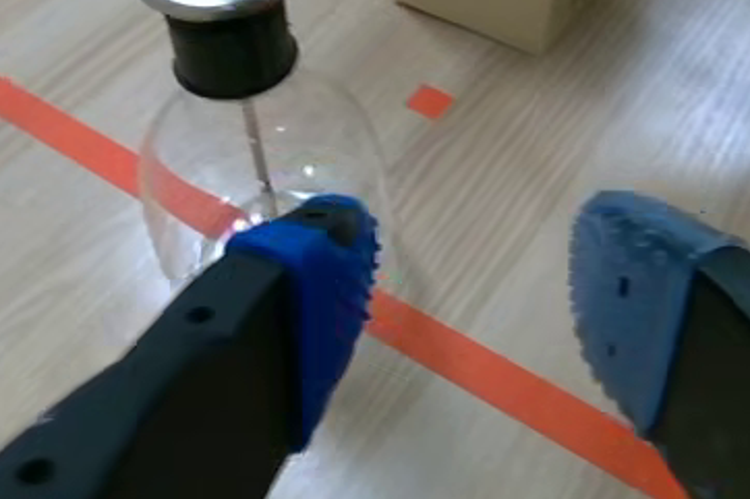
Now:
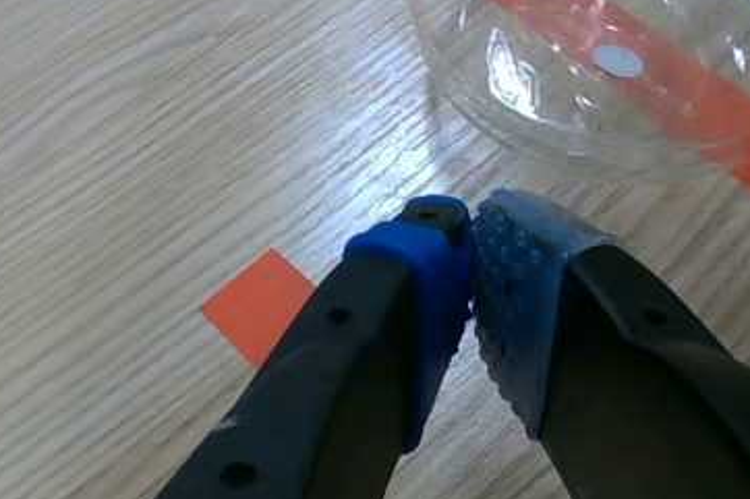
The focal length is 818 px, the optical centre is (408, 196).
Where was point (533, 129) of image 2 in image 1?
hidden
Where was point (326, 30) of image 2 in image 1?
[122, 278]
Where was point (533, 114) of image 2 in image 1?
hidden
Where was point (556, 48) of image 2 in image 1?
hidden
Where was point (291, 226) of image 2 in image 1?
hidden
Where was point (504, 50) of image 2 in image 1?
hidden
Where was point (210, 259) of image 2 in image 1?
hidden
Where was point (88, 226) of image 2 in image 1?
out of view
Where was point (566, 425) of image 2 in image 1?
on the gripper
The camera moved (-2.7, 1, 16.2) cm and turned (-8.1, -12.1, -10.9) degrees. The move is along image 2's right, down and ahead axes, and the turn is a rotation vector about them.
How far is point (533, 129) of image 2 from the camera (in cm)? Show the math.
Match in image 1: hidden, so can't triangulate
Estimated depth ≈ 18.0 cm
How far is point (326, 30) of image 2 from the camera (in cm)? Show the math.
Match in image 1: (122, 278)
Lens distortion: small
Without the rotation = (122, 278) rotated by (8.1, 12.1, 10.9) degrees = (305, 124)
Disparity in y = 124 - 30 = 94 px
Pixels from centre = 124 - 196 = -72 px
Depth = (focal length × move down - pixels from centre × move ahead) / disparity = (818 × 1 - (-72) × 16.2) / 94 = (818 - (-1166.4)) / 94 = 1984.4 / 94 = 21.1 cm
